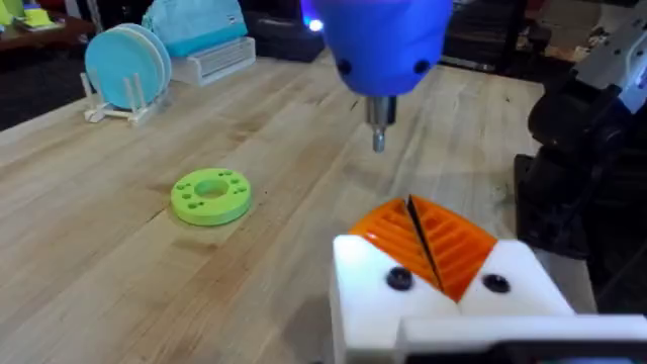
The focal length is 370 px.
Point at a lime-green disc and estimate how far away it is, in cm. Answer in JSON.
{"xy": [211, 195], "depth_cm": 43.7}
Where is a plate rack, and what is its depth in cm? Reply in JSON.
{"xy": [135, 116], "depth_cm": 56.6}
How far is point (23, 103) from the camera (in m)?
2.296
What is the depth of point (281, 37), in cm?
83.4
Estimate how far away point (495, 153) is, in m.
0.579
